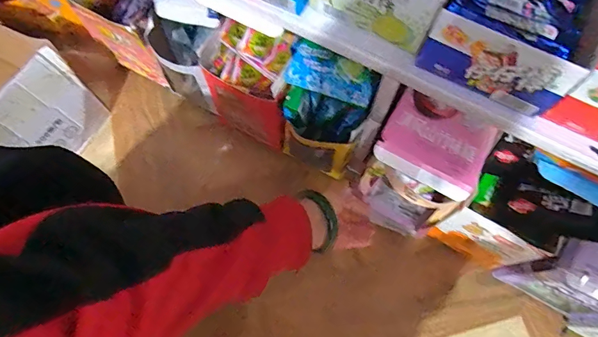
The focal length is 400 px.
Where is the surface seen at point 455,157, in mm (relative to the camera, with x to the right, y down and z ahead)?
(175, -13, 444)

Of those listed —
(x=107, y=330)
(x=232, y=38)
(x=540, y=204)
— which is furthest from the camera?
(x=232, y=38)

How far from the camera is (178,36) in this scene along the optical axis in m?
0.624

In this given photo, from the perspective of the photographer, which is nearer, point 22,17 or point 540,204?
point 540,204

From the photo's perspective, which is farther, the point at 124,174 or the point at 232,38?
the point at 124,174

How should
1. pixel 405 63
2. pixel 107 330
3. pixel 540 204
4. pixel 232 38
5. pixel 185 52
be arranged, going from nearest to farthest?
pixel 107 330 → pixel 405 63 → pixel 540 204 → pixel 232 38 → pixel 185 52

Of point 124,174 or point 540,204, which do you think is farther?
point 124,174

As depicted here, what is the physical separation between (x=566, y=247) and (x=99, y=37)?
29.09 inches

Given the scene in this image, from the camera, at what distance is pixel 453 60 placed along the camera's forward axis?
1.166 ft

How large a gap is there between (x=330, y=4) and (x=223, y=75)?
0.605ft

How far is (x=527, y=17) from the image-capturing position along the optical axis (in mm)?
345

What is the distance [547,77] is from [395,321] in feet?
1.345

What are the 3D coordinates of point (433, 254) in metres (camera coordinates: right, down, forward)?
(0.208, 0.132, 0.614)

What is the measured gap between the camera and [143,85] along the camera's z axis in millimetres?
701

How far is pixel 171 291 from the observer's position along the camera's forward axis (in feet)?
0.908

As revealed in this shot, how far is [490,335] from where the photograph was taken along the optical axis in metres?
0.584

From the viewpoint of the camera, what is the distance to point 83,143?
663 millimetres

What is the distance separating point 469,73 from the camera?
352 millimetres

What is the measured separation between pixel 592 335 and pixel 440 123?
392mm

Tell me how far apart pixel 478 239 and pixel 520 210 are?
71 millimetres

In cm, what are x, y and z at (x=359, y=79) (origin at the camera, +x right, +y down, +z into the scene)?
(6.8, -10.0, 44.5)

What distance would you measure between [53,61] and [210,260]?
0.434 metres

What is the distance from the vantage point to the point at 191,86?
2.232 ft
